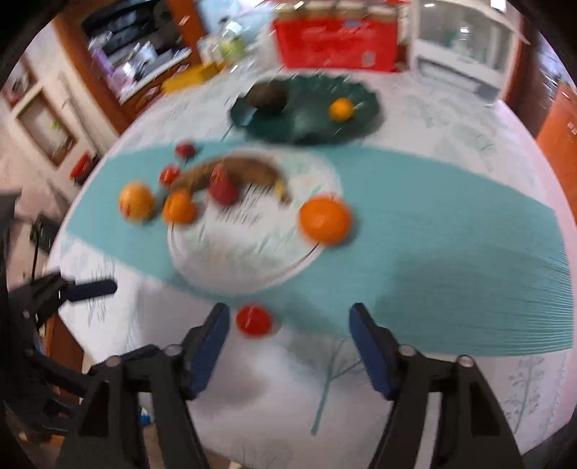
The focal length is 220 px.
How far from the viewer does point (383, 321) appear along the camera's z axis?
162mm

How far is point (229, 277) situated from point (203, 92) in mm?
543

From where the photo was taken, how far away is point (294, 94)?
33.2 centimetres

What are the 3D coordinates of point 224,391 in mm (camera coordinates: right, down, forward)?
(-56, 123, 154)

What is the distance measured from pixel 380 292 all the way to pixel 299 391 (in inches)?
4.17

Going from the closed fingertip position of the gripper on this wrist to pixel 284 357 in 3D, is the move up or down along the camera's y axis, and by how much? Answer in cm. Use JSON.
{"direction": "down", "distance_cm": 5.2}

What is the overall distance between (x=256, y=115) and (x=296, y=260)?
25.9 cm

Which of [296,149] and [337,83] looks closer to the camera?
[296,149]

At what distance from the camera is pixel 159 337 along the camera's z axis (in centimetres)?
18.4

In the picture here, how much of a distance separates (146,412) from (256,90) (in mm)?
429

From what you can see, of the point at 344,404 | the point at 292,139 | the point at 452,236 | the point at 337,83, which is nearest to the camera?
the point at 344,404

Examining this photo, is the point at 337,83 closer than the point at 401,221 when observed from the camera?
No

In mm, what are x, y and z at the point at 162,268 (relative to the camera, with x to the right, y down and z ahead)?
(-144, 23, 219)

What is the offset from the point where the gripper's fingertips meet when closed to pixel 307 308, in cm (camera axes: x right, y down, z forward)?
(1.4, 1.4, 4.9)

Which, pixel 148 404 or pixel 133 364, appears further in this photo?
pixel 148 404

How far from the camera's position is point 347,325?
0.545ft

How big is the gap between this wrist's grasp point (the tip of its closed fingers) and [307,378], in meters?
0.071

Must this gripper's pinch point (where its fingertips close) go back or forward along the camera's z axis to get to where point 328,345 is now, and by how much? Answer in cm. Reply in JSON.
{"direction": "forward", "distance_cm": 3.2}

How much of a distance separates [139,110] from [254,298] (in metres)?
1.638

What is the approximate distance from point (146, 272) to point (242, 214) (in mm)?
137

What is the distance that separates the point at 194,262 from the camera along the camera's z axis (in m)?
0.215

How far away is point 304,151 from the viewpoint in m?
0.263

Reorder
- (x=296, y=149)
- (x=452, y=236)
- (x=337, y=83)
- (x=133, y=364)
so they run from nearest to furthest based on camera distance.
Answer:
(x=133, y=364) < (x=452, y=236) < (x=296, y=149) < (x=337, y=83)

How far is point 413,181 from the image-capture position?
0.714ft

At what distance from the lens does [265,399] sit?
0.148m

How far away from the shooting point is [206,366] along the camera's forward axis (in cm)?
8.0

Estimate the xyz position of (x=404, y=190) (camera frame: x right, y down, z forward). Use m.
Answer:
(0.127, -0.063, 0.214)
